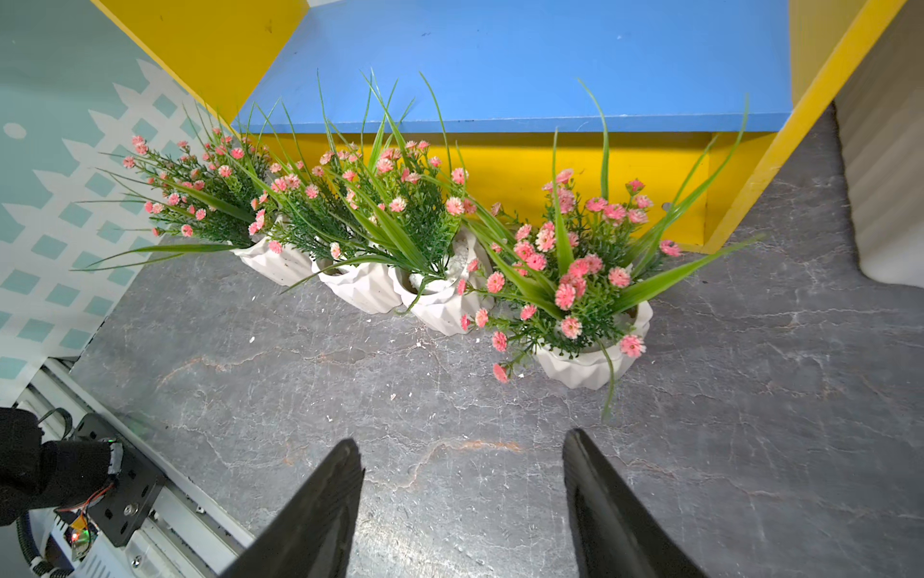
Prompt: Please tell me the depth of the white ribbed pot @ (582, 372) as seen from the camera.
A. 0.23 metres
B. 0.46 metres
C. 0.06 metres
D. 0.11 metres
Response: A.

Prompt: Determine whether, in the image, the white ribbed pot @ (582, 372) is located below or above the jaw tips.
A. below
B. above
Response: B.

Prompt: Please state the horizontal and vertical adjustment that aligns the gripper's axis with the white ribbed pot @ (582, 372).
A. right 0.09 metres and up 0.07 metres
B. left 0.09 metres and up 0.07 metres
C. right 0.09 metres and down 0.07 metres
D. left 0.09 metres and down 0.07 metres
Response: C.

